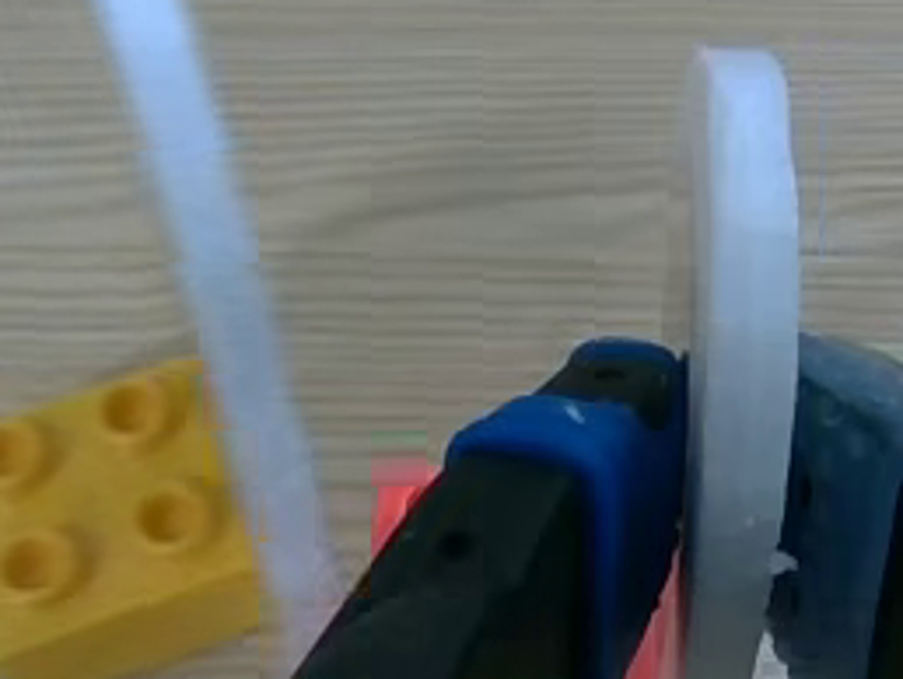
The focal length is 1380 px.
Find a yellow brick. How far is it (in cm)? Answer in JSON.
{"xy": [99, 530], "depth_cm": 16.2}
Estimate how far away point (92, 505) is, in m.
0.164
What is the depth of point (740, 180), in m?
0.121
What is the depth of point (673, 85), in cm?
24.3
